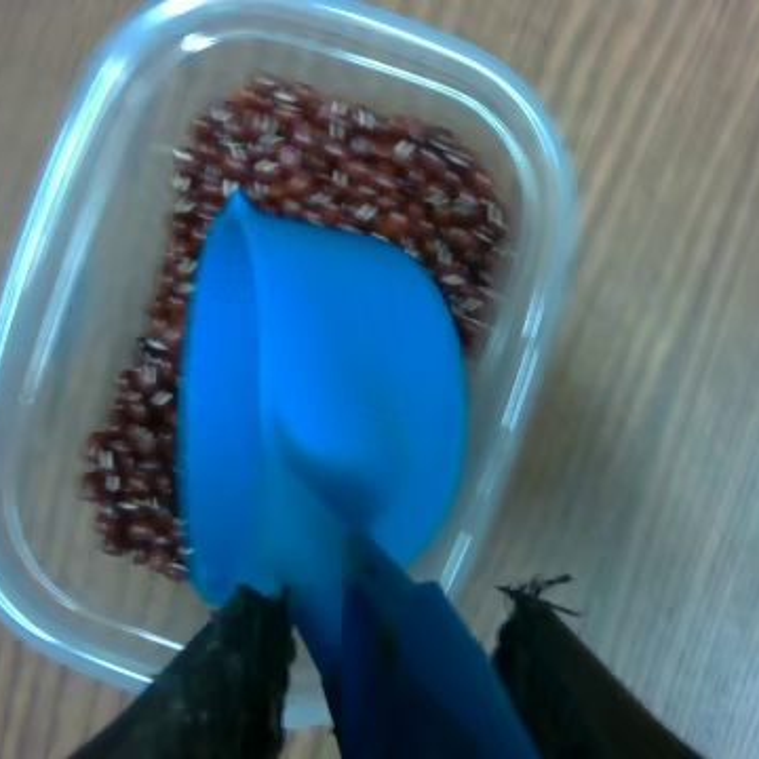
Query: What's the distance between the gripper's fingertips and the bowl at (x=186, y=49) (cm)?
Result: Approx. 13.4 centimeters.
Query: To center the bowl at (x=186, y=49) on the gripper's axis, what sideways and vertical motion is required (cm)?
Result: Left by 5.0 centimeters; up by 7.5 centimeters.
